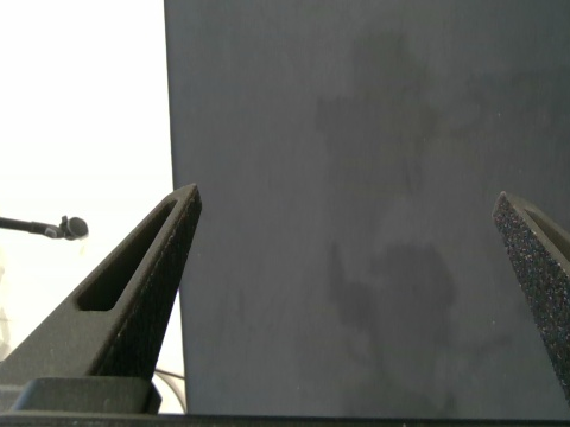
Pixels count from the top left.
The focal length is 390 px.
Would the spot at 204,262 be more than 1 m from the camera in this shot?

No

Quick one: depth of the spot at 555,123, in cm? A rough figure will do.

36

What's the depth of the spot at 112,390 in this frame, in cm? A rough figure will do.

7

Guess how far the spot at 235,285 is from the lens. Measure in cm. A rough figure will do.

46

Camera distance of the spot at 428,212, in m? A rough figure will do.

0.40

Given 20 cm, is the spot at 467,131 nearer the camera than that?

No

